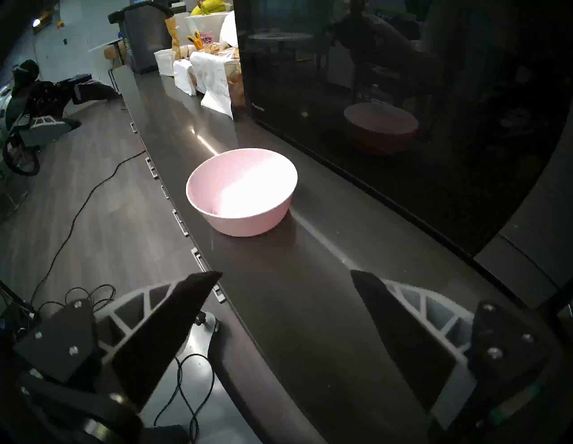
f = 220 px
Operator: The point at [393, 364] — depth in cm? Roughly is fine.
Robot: 15 centimetres
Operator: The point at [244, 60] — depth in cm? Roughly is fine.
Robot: 34 centimetres
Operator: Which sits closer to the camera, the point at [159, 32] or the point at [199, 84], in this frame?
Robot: the point at [199, 84]
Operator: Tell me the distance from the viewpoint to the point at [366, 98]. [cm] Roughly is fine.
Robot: 21 centimetres
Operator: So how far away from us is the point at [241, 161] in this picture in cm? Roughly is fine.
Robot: 27 centimetres
